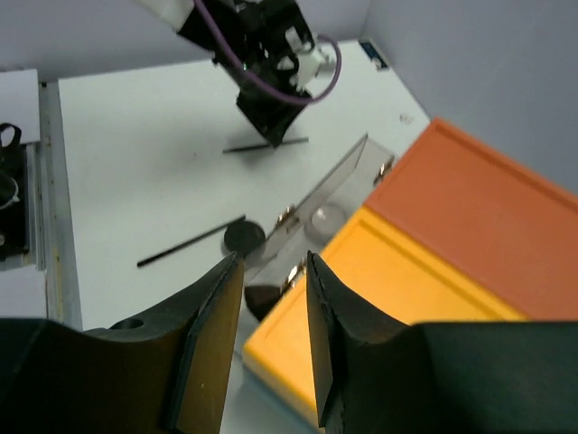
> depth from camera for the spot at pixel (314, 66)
49.8 cm
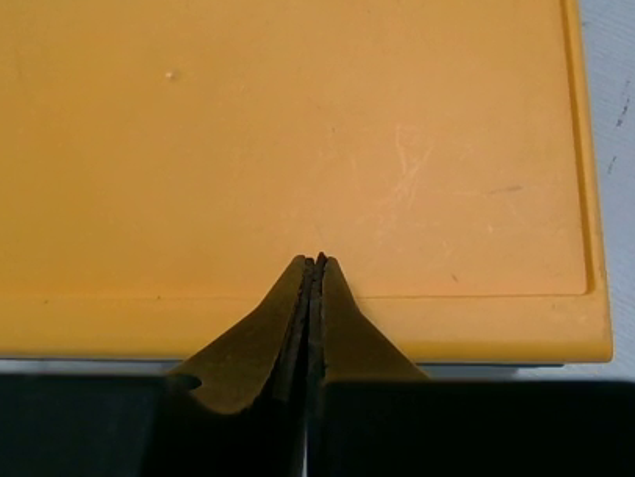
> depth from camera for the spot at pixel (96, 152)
18.2 cm
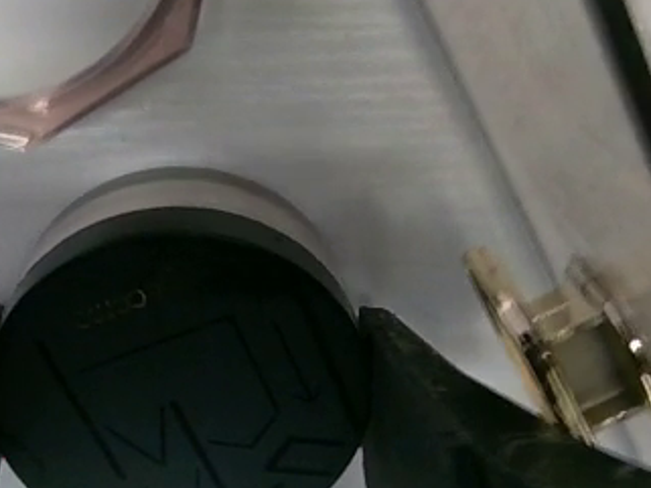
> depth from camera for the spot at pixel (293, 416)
12.8 cm
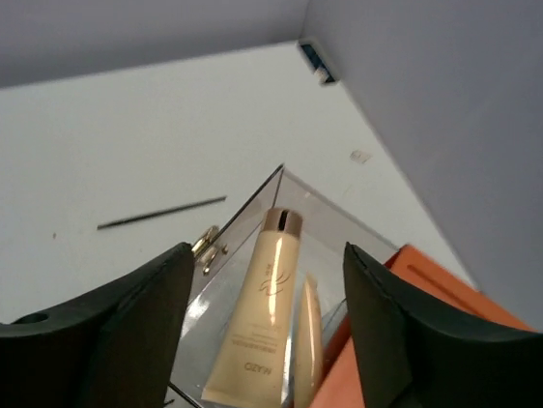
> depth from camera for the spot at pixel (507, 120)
40.8 cm
